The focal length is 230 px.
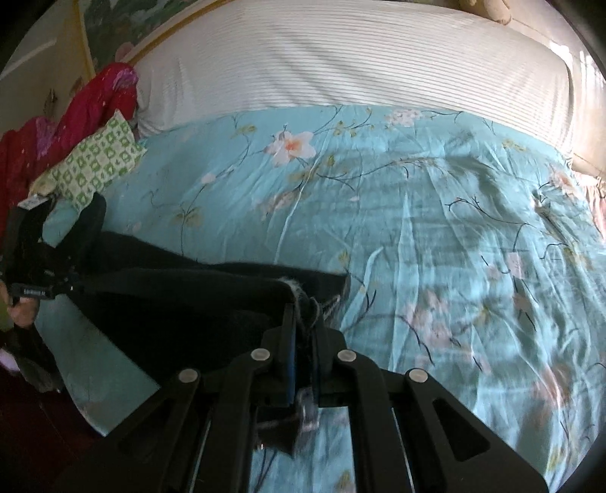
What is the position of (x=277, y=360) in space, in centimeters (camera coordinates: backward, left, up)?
(-7.3, 0.8, -3.7)

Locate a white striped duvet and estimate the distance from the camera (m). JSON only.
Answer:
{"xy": [341, 57], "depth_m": 0.375}

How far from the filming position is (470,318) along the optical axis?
135mm

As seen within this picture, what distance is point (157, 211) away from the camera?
1.193 ft

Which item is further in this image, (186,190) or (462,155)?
(186,190)

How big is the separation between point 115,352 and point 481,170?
1.697ft

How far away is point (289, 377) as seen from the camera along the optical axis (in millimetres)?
67

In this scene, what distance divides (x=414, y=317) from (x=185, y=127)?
793 millimetres

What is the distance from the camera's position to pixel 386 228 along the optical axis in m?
0.22

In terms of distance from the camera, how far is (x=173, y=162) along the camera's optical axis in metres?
0.50

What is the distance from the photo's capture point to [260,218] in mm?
286

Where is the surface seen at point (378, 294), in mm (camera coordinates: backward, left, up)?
(-173, -61, -34)

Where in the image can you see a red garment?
[87, 110]

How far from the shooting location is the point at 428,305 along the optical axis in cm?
15.4

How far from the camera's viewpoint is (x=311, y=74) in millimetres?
425

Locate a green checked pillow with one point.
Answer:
(95, 167)

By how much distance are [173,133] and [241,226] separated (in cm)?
61.2

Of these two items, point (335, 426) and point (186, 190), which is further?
point (186, 190)

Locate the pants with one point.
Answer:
[171,303]

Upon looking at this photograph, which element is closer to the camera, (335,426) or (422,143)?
(335,426)

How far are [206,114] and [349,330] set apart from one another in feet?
2.33
